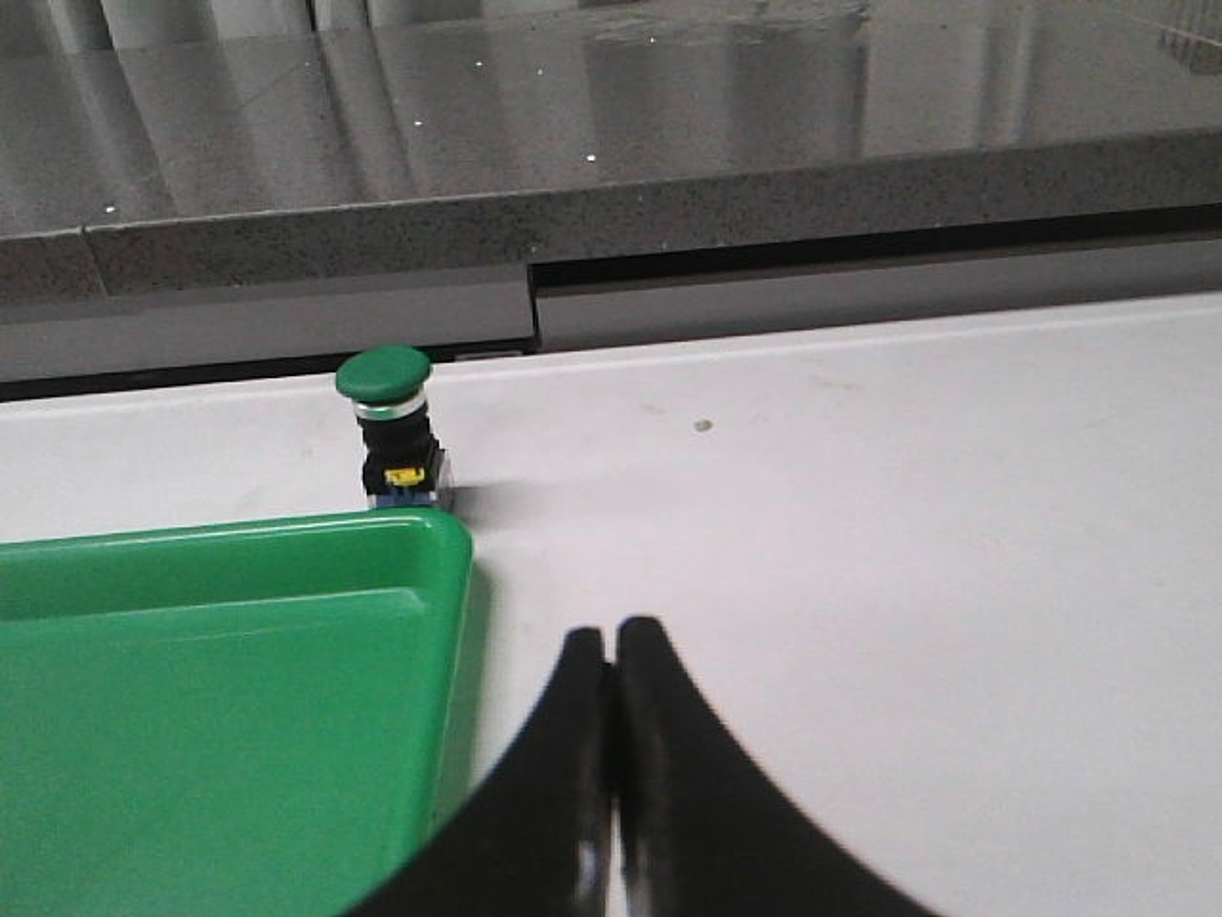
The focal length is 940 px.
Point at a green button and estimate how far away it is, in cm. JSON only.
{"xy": [384, 373], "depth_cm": 37.5}
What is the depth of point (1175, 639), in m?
0.325
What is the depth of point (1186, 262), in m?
0.537
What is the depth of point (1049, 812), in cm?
27.5
